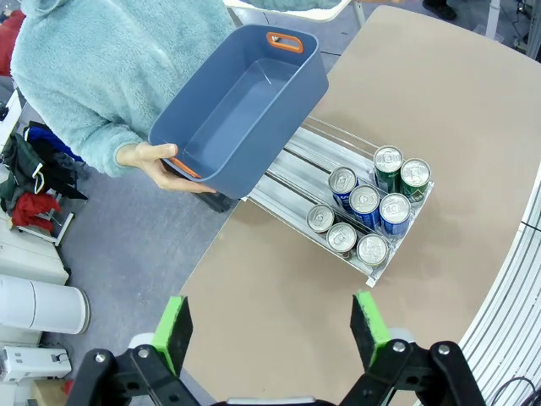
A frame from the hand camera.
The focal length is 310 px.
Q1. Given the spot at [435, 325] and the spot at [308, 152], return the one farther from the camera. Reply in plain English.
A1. The spot at [308, 152] is further away.

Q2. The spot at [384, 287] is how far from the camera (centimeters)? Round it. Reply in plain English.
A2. The spot at [384, 287] sits about 57 cm away.

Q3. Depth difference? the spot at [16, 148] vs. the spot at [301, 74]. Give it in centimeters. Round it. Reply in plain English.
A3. About 120 cm.

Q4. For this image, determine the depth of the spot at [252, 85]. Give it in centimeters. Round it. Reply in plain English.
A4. The spot at [252, 85] sits about 55 cm away.

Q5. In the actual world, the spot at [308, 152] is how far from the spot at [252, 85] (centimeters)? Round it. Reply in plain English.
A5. I get 23 cm.

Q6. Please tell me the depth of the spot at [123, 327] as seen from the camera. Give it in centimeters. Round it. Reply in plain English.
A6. About 183 cm.

